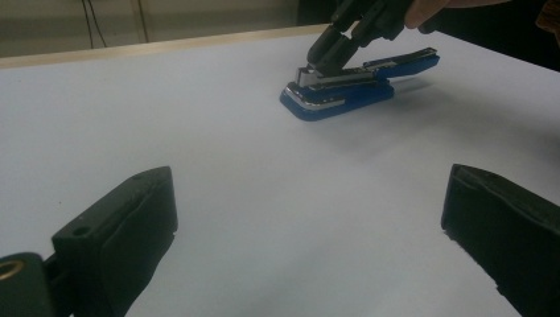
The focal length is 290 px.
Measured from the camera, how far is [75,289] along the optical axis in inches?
2.28

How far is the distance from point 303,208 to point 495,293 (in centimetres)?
12.3

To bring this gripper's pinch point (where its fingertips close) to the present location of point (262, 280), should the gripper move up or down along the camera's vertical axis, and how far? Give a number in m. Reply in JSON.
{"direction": "down", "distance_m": 0.061}

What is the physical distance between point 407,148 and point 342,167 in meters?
0.074

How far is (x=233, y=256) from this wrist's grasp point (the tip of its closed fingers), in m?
0.083

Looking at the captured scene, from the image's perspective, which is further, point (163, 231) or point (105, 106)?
point (105, 106)

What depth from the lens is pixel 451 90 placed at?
0.371 metres

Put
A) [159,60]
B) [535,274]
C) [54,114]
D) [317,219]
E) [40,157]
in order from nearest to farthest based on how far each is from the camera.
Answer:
[535,274]
[317,219]
[40,157]
[54,114]
[159,60]

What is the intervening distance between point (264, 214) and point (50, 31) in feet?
4.542

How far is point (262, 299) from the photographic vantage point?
14.9 cm

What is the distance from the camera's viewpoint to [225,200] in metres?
0.198

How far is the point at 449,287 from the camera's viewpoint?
0.537 feet

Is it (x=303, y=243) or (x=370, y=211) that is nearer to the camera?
(x=303, y=243)

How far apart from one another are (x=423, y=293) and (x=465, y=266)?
39 mm

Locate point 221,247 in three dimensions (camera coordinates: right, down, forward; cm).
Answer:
(-3.4, 5.3, 16.9)

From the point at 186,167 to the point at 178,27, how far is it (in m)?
1.441

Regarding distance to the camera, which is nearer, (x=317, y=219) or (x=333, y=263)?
(x=333, y=263)

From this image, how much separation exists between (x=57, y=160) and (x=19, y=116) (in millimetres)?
80

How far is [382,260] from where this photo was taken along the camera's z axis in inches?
6.80

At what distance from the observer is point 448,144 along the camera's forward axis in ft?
0.901

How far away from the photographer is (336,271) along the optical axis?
165 mm

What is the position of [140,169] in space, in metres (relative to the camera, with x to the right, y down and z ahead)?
(-0.103, 0.009, 0.212)

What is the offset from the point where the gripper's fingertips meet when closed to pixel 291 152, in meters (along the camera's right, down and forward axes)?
(0.000, -0.011, 0.131)

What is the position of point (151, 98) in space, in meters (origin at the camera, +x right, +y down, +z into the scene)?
(-0.130, -0.061, 0.290)

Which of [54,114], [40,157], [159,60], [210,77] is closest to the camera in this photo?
[40,157]

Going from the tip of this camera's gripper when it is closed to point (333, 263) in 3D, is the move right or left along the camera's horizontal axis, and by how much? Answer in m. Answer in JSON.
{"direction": "right", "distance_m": 0.022}

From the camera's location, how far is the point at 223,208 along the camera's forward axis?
0.192m
